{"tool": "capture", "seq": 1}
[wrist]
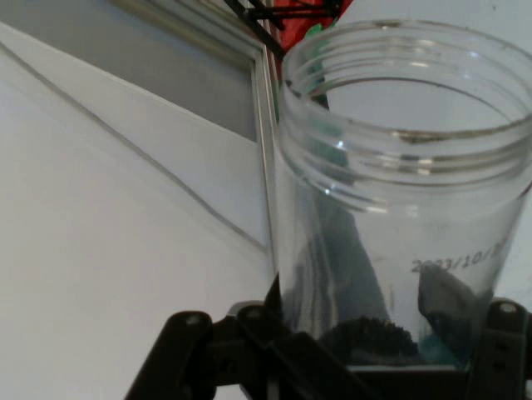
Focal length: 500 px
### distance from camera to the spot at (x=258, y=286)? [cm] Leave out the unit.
68.7

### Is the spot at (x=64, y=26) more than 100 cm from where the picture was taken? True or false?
False.

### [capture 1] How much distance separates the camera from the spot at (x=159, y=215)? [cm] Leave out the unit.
67.6

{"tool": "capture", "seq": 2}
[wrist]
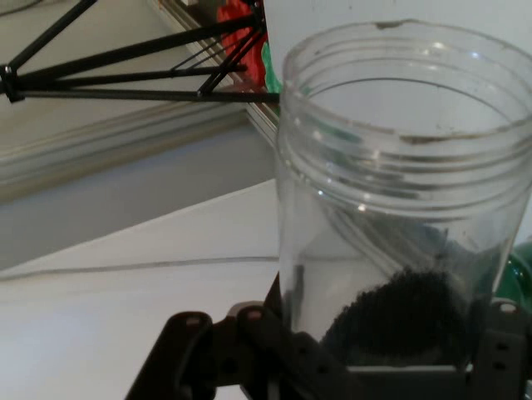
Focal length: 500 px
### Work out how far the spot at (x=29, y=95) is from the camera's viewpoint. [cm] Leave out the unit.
80.8

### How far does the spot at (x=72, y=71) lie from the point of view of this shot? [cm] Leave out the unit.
83.7

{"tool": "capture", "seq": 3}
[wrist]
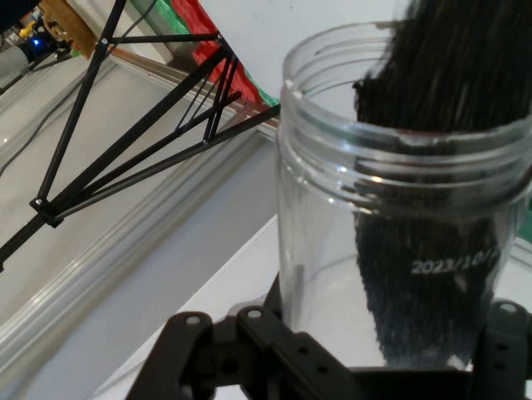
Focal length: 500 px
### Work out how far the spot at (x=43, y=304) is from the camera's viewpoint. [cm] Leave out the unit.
102.6

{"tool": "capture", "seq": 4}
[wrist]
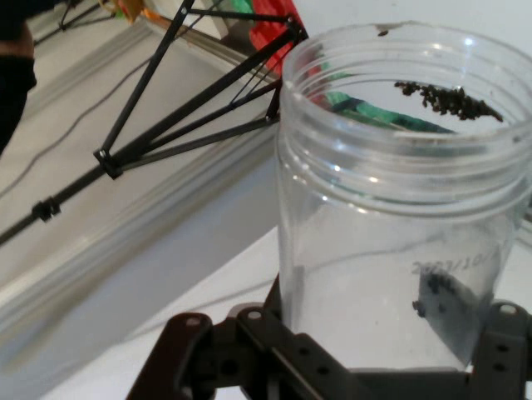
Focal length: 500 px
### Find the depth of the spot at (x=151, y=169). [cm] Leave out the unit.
138.1

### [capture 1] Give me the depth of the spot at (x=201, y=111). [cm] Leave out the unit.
91.0

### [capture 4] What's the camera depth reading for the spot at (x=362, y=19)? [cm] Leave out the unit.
64.0

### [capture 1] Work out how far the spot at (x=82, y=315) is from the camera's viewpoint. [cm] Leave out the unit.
52.9

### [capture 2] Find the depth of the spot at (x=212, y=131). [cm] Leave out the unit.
111.4

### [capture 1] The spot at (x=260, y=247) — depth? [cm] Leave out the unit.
74.6

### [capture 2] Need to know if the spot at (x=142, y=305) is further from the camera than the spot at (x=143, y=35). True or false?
False.

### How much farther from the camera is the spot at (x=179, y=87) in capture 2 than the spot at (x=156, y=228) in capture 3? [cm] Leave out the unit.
18.9

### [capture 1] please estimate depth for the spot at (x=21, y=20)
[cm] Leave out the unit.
78.7

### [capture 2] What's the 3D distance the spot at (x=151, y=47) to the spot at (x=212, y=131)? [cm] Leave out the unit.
27.7

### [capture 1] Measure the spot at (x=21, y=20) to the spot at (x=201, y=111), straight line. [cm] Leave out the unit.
31.4

